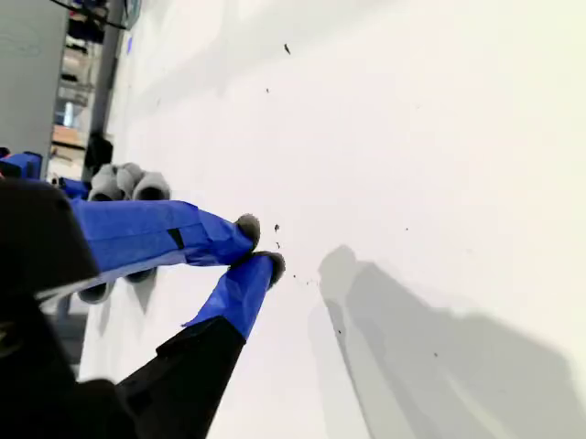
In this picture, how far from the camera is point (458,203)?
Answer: 11.2 cm
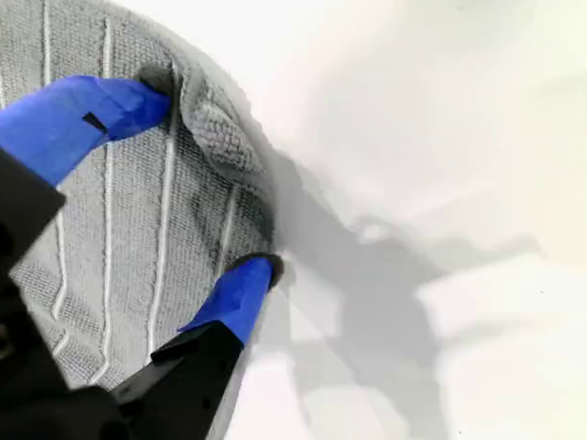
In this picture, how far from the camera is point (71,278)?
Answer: 18.8 cm
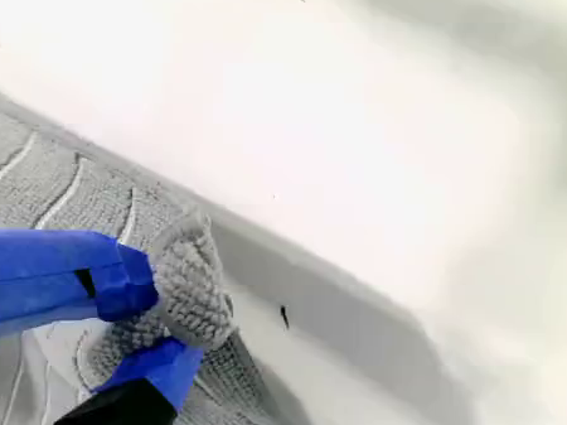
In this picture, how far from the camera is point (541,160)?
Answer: 16.9 cm
